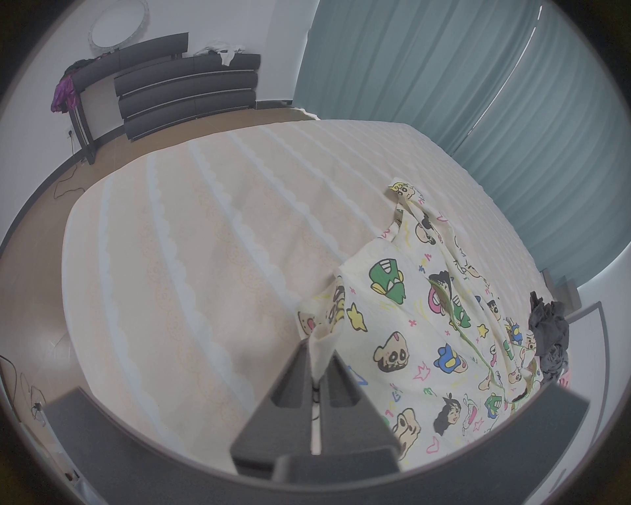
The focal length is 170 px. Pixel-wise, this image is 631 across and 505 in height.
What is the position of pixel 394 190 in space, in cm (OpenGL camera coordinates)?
(13.4, 10.7, -26.5)

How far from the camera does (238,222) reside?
177 mm

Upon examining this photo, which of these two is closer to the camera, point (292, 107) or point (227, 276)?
point (227, 276)

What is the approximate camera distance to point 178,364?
3.74 inches

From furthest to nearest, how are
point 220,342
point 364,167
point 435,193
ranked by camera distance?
point 435,193 → point 364,167 → point 220,342

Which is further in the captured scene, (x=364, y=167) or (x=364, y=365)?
(x=364, y=167)

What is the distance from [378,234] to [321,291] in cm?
12.0

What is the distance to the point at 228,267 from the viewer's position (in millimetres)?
149

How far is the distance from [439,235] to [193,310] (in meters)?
0.342

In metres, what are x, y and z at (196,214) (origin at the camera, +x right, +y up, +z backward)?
(-0.134, 0.044, -0.166)

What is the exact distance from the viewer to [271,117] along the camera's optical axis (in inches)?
53.72

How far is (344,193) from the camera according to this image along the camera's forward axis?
0.255 meters

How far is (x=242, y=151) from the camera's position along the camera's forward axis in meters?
0.248

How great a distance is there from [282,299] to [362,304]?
0.233 feet

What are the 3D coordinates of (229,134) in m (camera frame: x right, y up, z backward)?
(-0.168, 0.231, -0.270)

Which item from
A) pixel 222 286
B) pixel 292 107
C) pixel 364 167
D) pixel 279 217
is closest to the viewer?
pixel 222 286

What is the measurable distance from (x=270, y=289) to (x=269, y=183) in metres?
0.149

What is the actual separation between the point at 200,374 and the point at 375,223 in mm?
262

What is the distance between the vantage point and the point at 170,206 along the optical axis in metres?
0.160

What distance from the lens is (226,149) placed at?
0.242 metres

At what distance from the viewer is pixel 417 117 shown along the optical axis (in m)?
0.949

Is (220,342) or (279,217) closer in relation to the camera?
(220,342)

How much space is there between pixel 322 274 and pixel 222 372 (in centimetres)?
12.5
